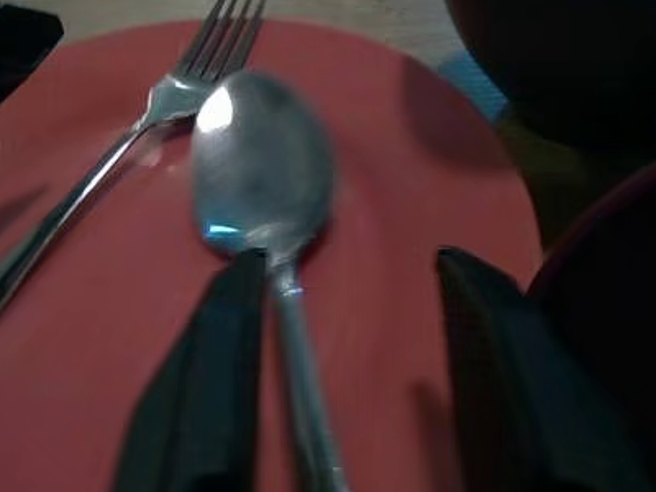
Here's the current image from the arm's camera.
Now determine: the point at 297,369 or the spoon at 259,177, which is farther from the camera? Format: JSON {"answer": "spoon at 259,177"}
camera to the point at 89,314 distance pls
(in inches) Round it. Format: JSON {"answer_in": 7}
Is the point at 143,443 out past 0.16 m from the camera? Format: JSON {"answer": false}
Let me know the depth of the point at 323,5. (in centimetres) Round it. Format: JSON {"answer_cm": 28}
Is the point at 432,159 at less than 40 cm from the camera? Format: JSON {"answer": true}
